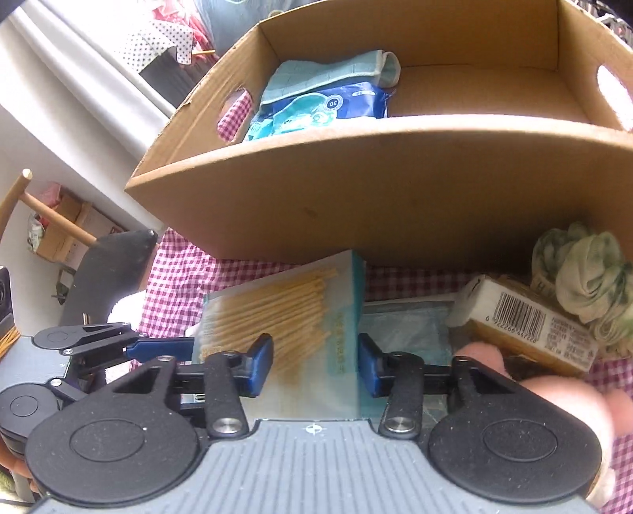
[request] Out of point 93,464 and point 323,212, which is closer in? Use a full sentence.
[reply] In the depth comparison of point 93,464 and point 323,212, the closer one is point 93,464.
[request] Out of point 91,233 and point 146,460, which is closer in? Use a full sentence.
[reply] In the depth comparison of point 91,233 and point 146,460, the closer one is point 146,460.
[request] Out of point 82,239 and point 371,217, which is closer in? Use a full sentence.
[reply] In the depth comparison of point 82,239 and point 371,217, the closer one is point 371,217.
